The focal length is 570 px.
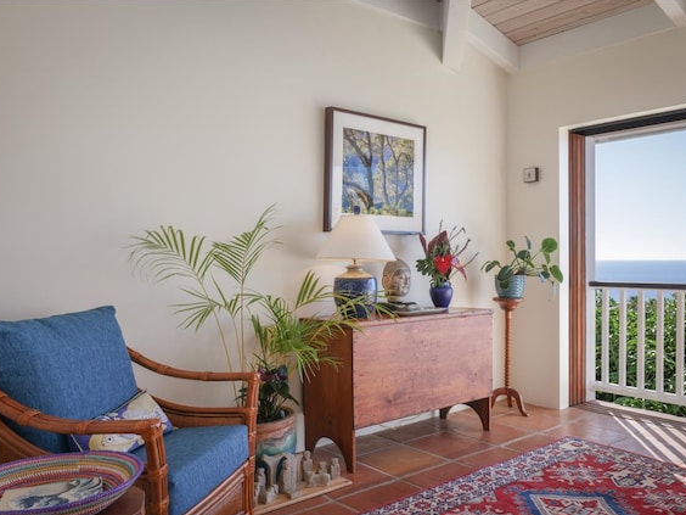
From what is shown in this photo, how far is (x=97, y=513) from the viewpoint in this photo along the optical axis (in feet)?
4.59

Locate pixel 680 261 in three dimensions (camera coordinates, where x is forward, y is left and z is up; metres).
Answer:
(4.03, -2.41, -0.03)

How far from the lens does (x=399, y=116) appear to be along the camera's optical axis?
12.4ft

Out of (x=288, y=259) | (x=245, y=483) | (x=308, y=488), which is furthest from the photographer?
(x=288, y=259)

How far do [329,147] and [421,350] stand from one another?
1.28 meters

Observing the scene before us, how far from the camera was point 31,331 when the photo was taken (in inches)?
72.8

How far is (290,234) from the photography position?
323cm

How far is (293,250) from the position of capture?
3.25 meters

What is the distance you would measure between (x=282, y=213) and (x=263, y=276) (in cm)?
37

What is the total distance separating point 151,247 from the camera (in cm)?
272

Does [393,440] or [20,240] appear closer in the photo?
[20,240]

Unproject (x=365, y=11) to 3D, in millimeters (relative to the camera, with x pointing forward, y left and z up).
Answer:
(3588, -142, 1548)

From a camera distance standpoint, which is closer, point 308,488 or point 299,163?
point 308,488

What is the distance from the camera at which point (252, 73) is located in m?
3.08

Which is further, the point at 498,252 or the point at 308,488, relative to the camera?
the point at 498,252

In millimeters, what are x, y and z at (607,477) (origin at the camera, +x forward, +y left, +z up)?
(2774, -1297, -1079)

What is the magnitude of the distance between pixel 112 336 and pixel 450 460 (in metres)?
1.88

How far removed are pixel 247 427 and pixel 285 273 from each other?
3.74ft

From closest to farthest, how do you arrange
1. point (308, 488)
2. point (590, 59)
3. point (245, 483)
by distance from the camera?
point (245, 483) → point (308, 488) → point (590, 59)

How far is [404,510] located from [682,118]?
10.4 ft

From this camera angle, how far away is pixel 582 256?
168 inches

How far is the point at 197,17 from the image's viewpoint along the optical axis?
113 inches

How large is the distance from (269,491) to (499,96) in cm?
339
